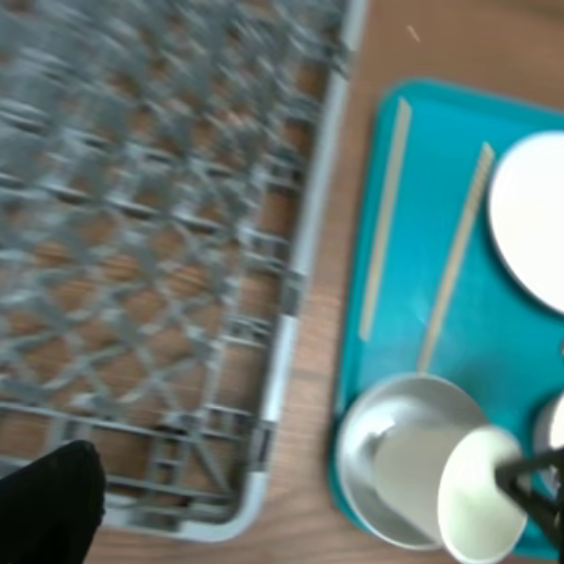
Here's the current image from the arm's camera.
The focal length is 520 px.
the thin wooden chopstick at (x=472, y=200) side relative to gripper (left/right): Right.
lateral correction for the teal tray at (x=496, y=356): Right.
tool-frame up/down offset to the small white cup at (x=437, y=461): Down: 6.2 in.
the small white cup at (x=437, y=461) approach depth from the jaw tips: 6.3 in.
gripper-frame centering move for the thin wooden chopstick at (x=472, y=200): Right: 4.9 in, down: 2.8 in.
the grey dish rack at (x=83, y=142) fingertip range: 16.4 in.
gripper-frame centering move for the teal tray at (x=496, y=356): Right: 5.3 in, down: 7.1 in.
